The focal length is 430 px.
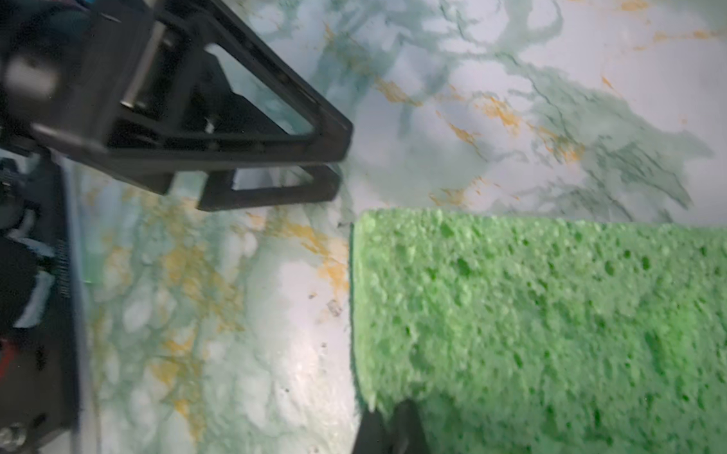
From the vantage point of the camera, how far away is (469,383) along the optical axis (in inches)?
3.64

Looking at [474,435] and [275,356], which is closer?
[474,435]

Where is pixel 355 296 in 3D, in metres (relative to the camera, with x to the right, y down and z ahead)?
(-0.001, 0.014, 0.096)

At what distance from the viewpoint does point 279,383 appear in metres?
0.237

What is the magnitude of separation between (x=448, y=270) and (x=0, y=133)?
199 mm

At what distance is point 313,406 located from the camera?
226 millimetres

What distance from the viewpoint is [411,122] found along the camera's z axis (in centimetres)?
25.3

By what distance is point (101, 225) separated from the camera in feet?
1.070

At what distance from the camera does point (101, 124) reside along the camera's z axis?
132mm

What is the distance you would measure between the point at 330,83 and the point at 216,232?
118mm

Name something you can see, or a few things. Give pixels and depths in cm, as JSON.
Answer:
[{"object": "green sponge", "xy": [565, 372], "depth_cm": 9.7}]

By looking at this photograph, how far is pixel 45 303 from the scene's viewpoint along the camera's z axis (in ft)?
0.996

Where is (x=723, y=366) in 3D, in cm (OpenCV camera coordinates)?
(8.7, 3.1, 10.4)

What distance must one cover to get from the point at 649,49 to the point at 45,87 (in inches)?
11.02

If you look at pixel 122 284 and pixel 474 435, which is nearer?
pixel 474 435

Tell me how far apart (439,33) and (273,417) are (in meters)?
0.230

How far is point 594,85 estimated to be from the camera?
0.217 metres

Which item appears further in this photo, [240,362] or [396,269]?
[240,362]
